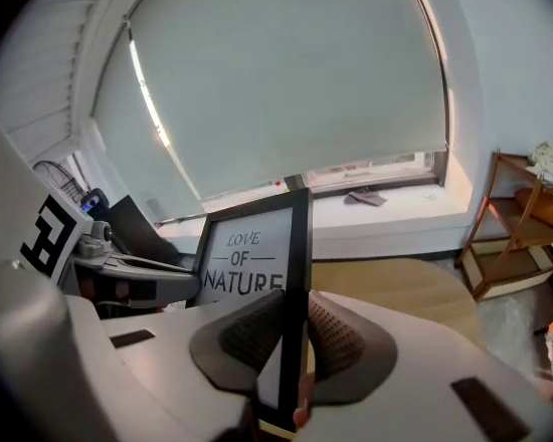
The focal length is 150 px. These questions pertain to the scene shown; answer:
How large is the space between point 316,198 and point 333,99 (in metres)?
0.656

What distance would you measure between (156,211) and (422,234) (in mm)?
3145

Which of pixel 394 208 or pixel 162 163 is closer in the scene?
pixel 394 208

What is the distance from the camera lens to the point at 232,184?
122.3cm

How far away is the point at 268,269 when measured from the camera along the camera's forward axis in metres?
0.127

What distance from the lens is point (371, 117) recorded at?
582 mm

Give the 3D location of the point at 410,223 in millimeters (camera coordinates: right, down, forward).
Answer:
(655, 21, 586)

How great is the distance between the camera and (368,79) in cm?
47.4

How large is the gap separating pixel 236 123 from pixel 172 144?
76.2cm

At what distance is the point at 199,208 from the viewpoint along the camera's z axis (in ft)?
5.351

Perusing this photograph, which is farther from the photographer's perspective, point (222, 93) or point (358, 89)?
point (222, 93)

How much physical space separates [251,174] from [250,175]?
1.3 cm

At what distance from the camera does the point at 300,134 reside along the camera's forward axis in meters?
0.785

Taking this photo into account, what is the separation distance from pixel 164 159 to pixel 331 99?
63.40 inches

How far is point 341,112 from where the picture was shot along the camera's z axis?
2.060 ft

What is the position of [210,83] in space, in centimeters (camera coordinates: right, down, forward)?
(-44.9, -86.7, 74.0)

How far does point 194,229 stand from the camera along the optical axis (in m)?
1.650

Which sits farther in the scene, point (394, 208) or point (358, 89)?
point (394, 208)

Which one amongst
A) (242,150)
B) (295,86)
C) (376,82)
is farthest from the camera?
(242,150)

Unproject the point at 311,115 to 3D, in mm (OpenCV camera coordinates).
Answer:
(176, -569, 695)

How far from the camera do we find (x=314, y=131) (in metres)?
0.745

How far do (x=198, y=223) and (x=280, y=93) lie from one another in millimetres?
1567

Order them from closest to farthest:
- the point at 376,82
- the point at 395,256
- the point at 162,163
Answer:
the point at 376,82 < the point at 395,256 < the point at 162,163
